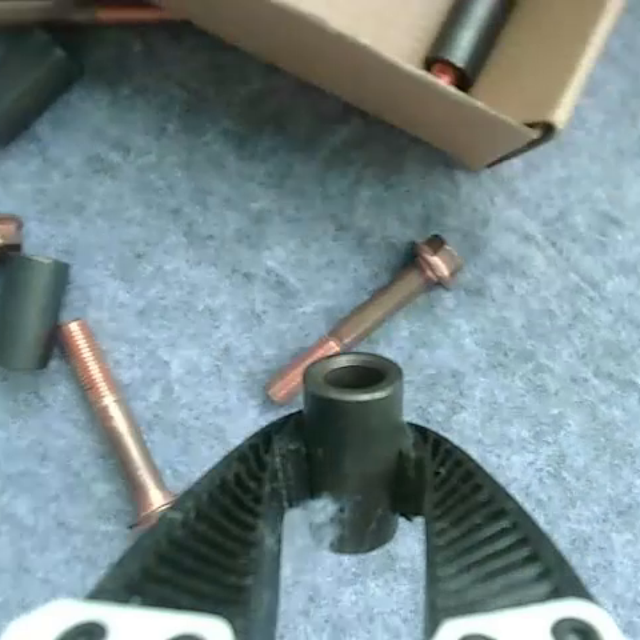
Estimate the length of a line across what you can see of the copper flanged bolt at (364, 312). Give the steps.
True size ≈ 7.4 cm
Edges: (266, 384), (451, 249)
Size in the image = √((451 - 266)² + (384 - 249)²) = 229 px
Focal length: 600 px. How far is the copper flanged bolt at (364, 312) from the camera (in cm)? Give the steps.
Depth = focal length × true size / size in the image = 600 × 7.4 / 229 = 19.4 cm
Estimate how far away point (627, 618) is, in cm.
21.0
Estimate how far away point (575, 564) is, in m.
0.208
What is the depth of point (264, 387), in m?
0.197
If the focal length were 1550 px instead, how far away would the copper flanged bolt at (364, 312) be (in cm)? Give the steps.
Depth = focal length × true size / size in the image = 1550 × 7.4 / 229 = 50.1 cm
